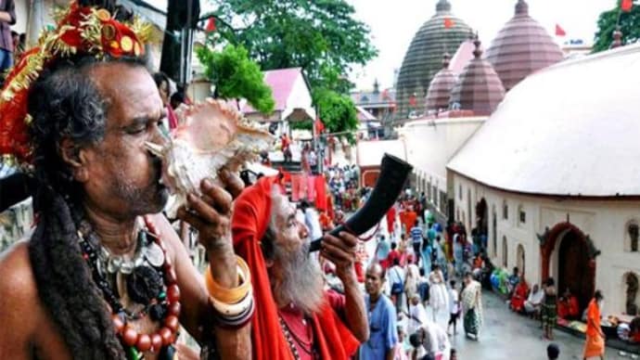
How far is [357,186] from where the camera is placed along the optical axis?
31312 mm

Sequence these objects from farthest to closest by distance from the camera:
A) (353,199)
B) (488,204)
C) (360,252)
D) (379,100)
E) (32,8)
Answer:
(379,100) > (353,199) > (488,204) > (32,8) > (360,252)

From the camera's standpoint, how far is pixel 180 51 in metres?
4.51

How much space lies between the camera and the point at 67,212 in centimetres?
152

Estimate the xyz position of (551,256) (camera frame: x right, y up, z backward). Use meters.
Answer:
(5.53, -1.83, -13.77)

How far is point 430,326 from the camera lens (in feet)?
24.2

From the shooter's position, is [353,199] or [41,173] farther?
[353,199]

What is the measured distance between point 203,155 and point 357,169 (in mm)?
32076

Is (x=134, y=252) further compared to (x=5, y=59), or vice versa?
(x=5, y=59)

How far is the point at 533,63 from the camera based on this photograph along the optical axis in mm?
26359

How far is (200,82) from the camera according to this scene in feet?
53.2

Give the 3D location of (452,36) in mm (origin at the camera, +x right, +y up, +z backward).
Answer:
(9913, 10747, -43219)

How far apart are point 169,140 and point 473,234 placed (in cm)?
1847

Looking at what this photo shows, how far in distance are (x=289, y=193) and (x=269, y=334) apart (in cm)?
1153

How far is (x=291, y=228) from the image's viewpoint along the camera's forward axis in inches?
113

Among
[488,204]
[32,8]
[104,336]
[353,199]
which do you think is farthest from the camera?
[353,199]

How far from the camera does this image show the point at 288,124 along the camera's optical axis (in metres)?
26.6

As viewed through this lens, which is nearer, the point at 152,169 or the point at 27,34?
the point at 152,169

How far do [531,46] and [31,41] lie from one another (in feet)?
88.8

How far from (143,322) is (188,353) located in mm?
447

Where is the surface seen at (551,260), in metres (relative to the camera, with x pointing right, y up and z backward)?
(5.52, -1.91, -13.75)

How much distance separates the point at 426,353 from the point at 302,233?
15.7 feet

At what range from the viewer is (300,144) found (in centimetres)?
2841
